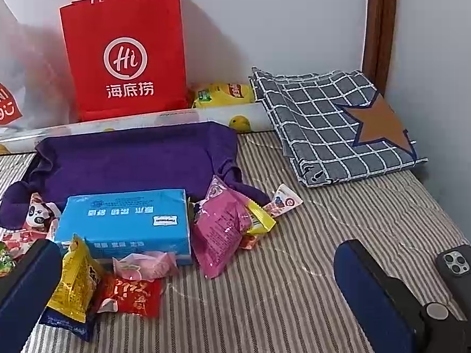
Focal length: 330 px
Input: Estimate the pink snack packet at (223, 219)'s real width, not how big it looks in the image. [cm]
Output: about 5.6 centimetres
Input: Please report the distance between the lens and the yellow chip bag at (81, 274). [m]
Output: about 0.300 metres
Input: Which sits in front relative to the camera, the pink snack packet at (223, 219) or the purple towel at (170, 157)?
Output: the pink snack packet
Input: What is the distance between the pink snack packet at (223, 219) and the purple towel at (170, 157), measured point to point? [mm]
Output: about 229 millimetres
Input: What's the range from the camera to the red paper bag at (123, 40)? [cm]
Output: about 57.4 centimetres
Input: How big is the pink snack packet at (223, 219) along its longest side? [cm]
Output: about 9.4 centimetres
